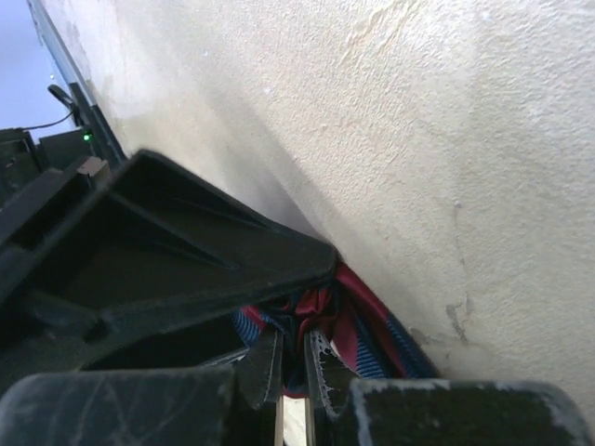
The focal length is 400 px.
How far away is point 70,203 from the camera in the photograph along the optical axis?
141mm

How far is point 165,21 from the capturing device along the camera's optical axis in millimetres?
214

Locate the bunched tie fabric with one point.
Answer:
(338, 321)

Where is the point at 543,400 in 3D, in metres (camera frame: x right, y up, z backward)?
(0.020, -0.015, -0.032)

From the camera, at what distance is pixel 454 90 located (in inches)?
3.45

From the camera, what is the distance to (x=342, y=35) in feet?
0.361

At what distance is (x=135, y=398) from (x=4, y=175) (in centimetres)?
50.7

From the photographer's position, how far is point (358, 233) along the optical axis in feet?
0.447

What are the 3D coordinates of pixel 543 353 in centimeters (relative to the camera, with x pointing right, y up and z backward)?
(5.7, -3.0, -9.2)

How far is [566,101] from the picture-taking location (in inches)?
2.76

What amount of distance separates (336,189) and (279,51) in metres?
0.051

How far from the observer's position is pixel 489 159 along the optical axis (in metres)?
0.086

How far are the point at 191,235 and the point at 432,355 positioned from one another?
0.090 metres

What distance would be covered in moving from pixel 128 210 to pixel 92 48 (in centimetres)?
34.1

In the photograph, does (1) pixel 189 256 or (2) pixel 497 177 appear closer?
(2) pixel 497 177

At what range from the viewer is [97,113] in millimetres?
503

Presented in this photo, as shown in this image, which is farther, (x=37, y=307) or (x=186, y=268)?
(x=186, y=268)

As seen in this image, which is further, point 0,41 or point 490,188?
point 0,41
